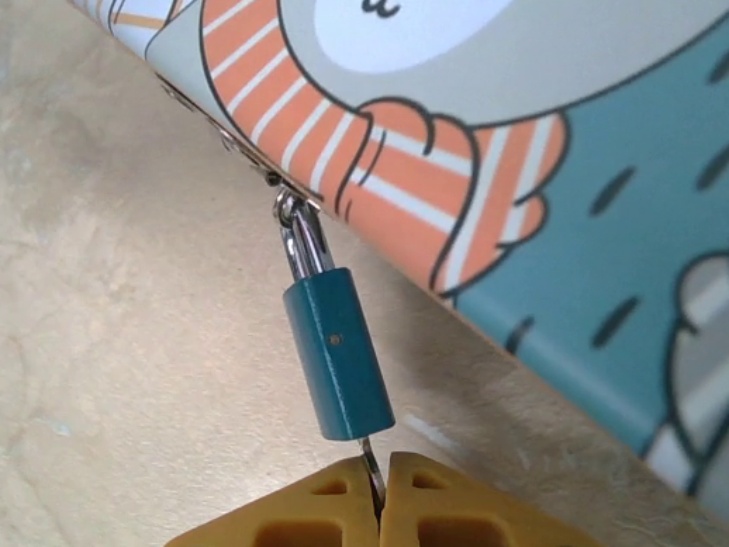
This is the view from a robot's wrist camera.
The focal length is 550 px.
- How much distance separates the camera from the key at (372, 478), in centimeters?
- About 8.3 cm
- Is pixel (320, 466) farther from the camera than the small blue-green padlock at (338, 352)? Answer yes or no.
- Yes
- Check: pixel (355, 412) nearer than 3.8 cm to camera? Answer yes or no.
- No
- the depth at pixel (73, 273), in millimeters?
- About 177 mm
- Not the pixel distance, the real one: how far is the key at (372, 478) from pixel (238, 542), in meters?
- About 0.024 m
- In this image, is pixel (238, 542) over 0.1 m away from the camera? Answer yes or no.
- No
